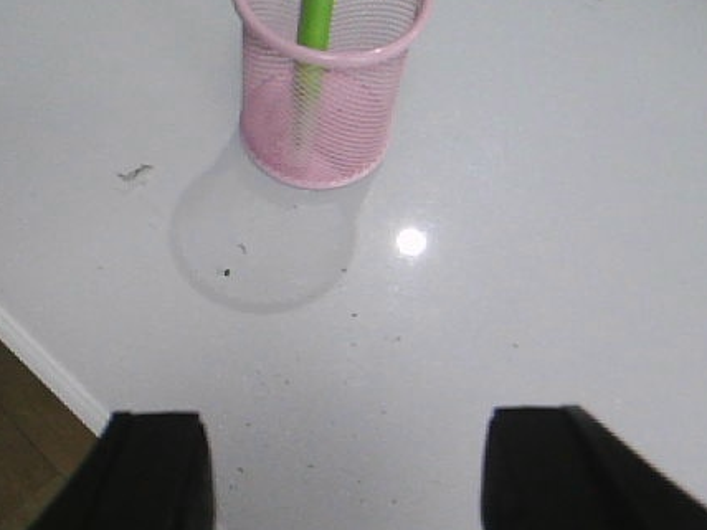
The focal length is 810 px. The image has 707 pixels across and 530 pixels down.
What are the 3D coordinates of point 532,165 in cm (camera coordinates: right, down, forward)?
(9.7, -5.4, 44.6)

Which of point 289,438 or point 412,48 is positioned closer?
point 289,438

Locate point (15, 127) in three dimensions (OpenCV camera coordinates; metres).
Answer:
(-0.176, -0.071, 0.419)

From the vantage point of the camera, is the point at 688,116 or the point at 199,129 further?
the point at 688,116

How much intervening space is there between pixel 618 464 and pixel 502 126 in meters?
0.378

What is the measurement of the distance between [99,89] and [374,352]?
20.8 centimetres

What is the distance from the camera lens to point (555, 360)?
1.281 ft

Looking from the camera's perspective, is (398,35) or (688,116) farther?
(688,116)

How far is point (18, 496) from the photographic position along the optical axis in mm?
1058

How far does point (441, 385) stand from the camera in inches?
14.86

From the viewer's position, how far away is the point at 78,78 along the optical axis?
439mm

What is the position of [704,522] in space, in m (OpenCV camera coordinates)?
(0.036, 0.026, 0.085)

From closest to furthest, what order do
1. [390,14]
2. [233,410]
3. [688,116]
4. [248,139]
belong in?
[233,410], [390,14], [248,139], [688,116]

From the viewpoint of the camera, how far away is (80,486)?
9.5cm

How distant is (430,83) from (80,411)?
10.25 inches

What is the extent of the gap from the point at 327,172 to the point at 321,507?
16.3cm

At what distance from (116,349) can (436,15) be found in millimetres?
278

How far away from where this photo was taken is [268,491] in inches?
13.56

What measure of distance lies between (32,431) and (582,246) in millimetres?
904

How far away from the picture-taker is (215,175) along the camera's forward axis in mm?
419

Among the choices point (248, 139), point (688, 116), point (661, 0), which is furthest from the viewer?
point (661, 0)

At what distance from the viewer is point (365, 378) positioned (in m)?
0.374

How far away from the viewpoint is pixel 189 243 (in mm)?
398
